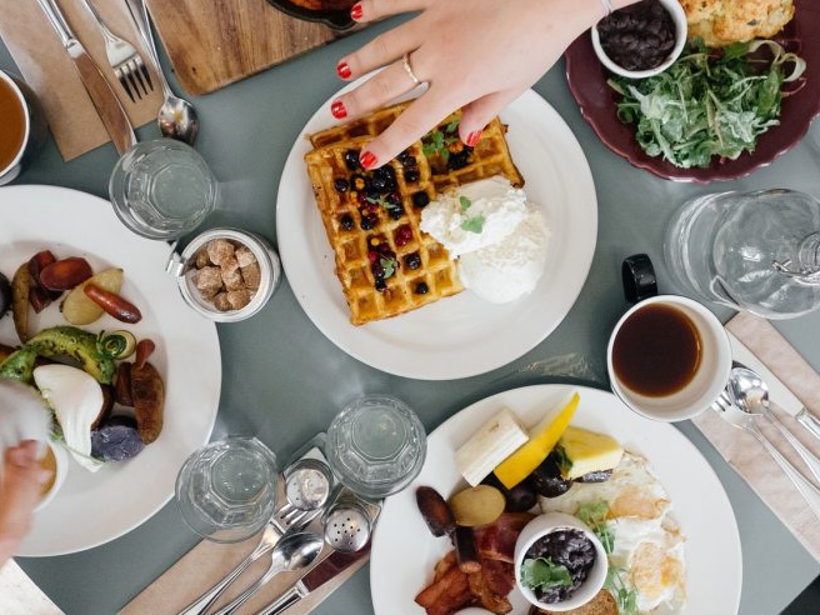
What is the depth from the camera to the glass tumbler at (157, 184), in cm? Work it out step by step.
Edges: (108, 190), (218, 190)
True size parallel to the image plane ~ 9.1 cm
Size in the image = 218 - 108 = 110 px
Focal length ~ 1070 px
Distance from the camera = focal length * true size / size in the image = 1070 * 9.1 / 110 = 88.5 cm
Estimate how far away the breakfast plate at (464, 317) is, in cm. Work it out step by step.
Edges: (275, 229), (599, 229)
True size parallel to the image plane ~ 27.3 cm
Size in the image = 599 - 275 = 324 px
Distance from the camera = focal length * true size / size in the image = 1070 * 27.3 / 324 = 90.2 cm
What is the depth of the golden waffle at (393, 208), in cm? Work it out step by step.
Edges: (325, 234), (519, 171)
True size parallel to the image plane ~ 17.1 cm
Size in the image = sqrt((519 - 325)**2 + (234 - 171)**2) = 204 px
Distance from the camera = focal length * true size / size in the image = 1070 * 17.1 / 204 = 89.7 cm
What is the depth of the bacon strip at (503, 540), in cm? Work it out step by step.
Edges: (480, 560), (532, 515)
True size parallel to the image plane ~ 5.8 cm
Size in the image = sqrt((532 - 480)**2 + (560 - 515)**2) = 69 px
Distance from the camera = focal length * true size / size in the image = 1070 * 5.8 / 69 = 89.9 cm
